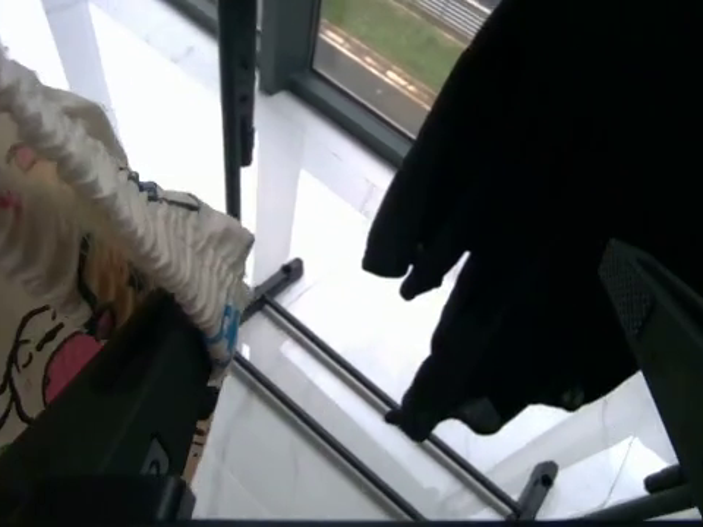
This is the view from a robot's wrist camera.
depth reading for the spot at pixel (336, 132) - 1.50 metres
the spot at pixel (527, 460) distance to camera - 0.97 metres
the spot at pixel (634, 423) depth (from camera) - 1.07 metres
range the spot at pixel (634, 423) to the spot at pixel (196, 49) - 1.69 metres
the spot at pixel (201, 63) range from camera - 1.56 metres
